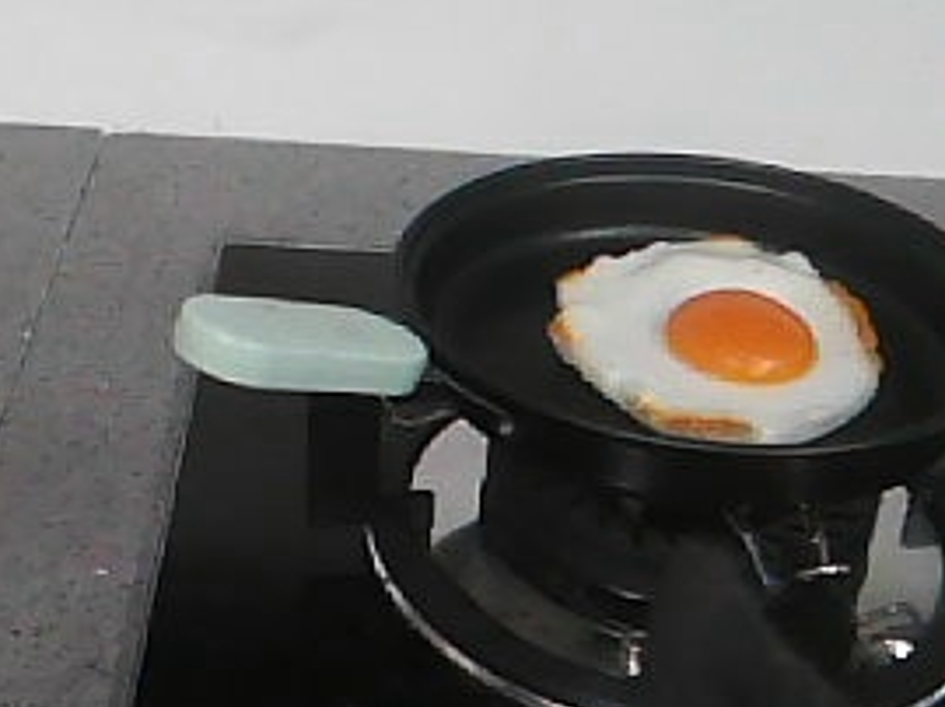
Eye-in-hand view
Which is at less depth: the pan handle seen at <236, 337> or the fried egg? The pan handle
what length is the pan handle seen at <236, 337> Approx. 6.1cm
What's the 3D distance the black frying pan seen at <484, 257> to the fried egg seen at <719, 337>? Approx. 7.4cm
